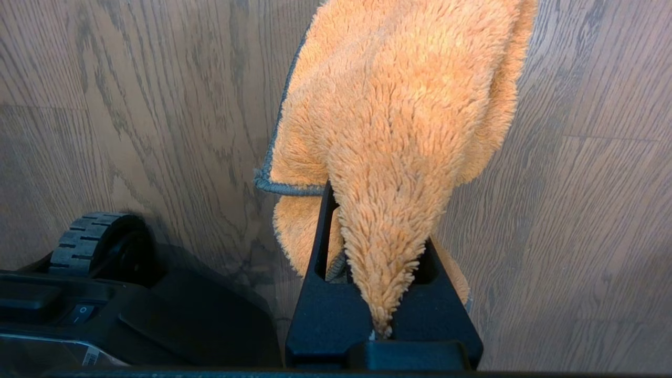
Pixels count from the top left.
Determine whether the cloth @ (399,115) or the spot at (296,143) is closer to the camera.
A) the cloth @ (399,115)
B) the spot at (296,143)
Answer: A
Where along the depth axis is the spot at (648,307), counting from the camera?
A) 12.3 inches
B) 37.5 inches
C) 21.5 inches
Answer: C
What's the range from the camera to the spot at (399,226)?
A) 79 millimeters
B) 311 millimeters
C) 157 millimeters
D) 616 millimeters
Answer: A
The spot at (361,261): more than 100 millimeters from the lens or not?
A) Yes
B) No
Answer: B
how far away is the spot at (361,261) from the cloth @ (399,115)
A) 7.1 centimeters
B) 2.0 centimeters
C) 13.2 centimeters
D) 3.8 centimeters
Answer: D
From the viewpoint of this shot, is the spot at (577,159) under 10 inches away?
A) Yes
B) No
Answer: B
